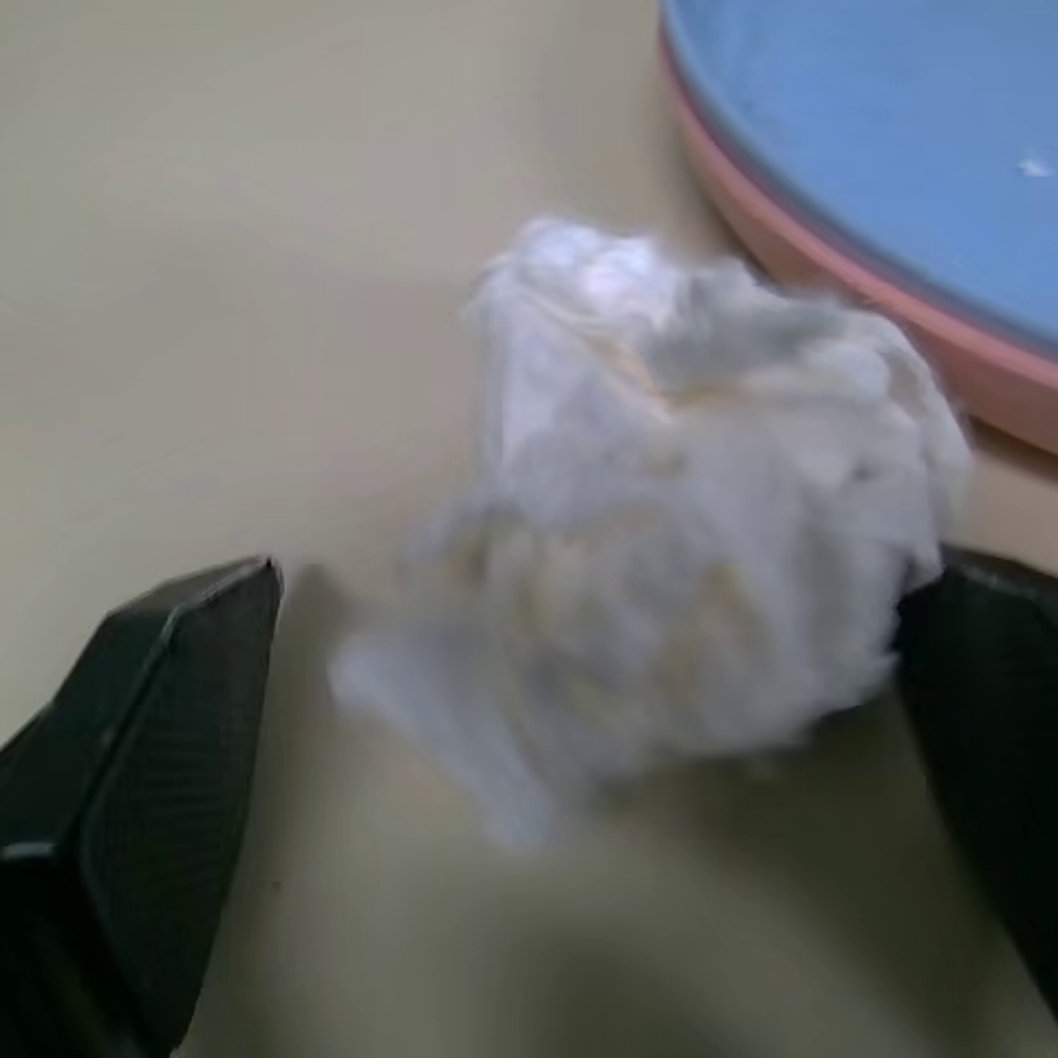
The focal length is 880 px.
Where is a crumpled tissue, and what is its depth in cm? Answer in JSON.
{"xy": [679, 530], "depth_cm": 7.2}
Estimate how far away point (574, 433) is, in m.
0.082
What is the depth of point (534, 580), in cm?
7.7
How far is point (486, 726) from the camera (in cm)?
8.8
